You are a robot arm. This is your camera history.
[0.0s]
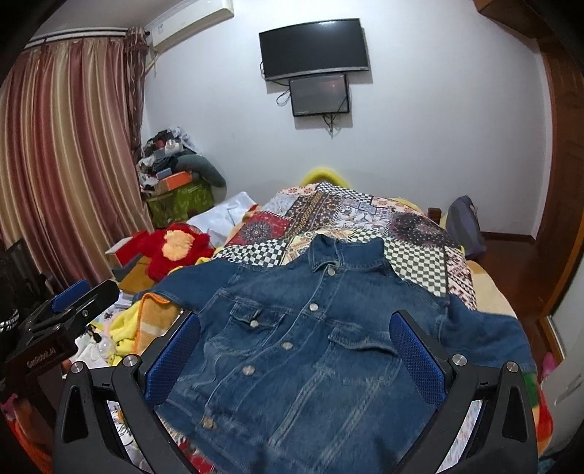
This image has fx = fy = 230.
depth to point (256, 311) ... 0.461 m
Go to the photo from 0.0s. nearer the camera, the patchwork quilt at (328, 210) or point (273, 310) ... point (273, 310)
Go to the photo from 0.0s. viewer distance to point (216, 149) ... 1.747 m
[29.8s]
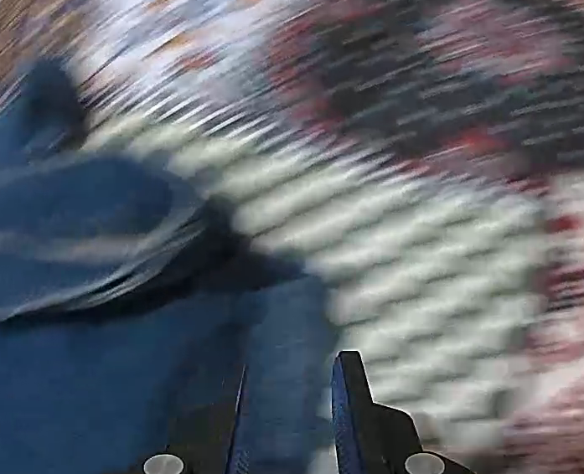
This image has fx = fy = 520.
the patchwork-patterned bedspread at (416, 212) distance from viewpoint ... 0.248 m
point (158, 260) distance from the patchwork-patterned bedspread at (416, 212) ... 0.124 m
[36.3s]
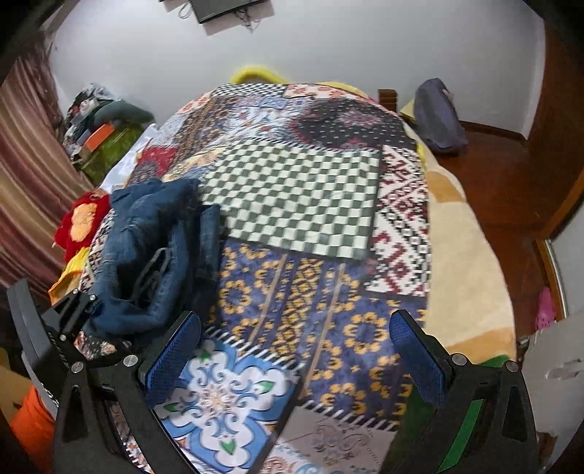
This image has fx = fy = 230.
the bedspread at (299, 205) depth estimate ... 0.304 m
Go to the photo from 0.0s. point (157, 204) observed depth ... 1.596 m
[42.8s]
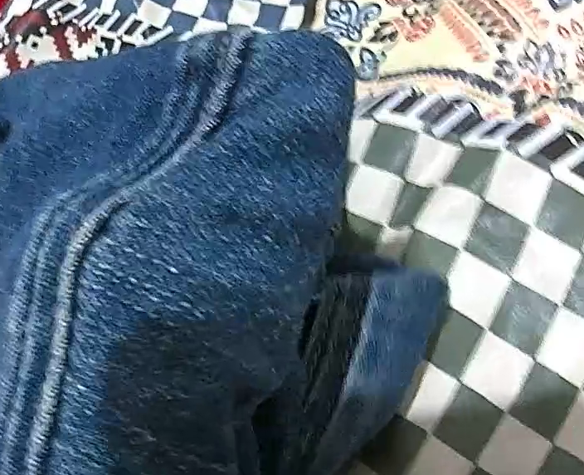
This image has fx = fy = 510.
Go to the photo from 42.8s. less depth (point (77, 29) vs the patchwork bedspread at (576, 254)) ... the patchwork bedspread at (576, 254)
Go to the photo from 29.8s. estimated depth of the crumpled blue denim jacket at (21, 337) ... 0.213 m
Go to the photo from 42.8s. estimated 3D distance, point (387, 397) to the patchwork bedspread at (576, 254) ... 0.063 m
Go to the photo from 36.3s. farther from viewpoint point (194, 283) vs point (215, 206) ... point (215, 206)
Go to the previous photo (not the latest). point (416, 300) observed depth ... 0.194 m
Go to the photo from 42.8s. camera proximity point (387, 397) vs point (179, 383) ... point (179, 383)
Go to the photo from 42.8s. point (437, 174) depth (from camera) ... 0.143 m
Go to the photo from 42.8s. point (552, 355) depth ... 0.114 m
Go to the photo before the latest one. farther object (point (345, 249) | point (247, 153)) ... point (247, 153)
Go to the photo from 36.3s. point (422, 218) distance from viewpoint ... 0.237 m
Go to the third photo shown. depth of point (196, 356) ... 0.216 m
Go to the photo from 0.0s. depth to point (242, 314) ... 0.462 m
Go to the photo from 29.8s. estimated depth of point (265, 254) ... 0.249 m
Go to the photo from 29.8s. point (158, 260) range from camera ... 0.207 m
